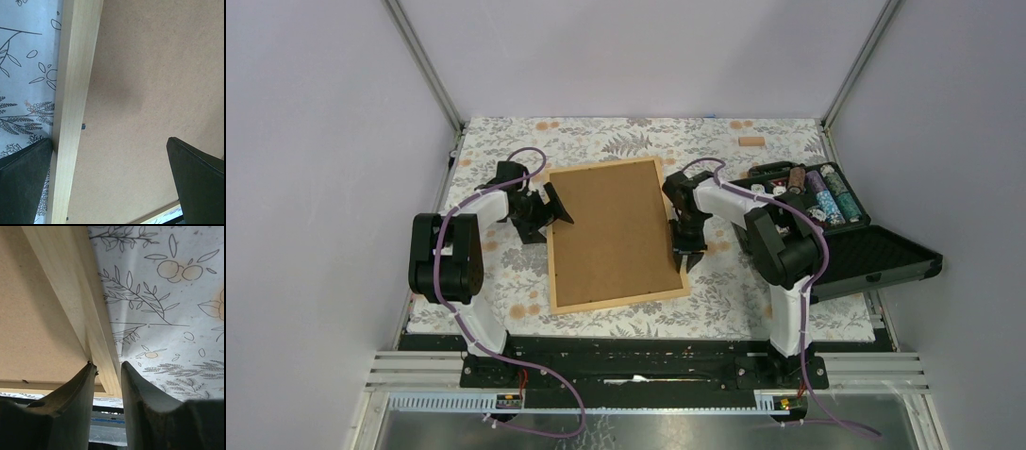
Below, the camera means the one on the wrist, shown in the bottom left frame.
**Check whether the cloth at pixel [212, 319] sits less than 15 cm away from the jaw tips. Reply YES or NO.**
YES

